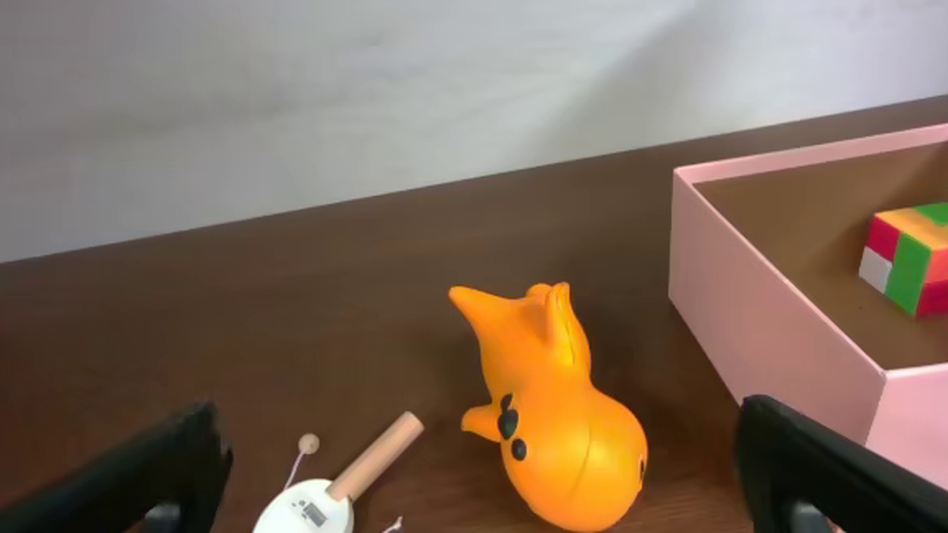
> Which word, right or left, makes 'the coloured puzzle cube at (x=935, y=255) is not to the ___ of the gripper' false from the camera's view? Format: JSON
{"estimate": "right"}
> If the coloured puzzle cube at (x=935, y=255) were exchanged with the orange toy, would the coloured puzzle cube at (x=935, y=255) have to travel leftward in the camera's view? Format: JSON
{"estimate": "yes"}
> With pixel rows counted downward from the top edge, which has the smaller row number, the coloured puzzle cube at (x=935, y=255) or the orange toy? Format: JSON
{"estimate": "the coloured puzzle cube"}
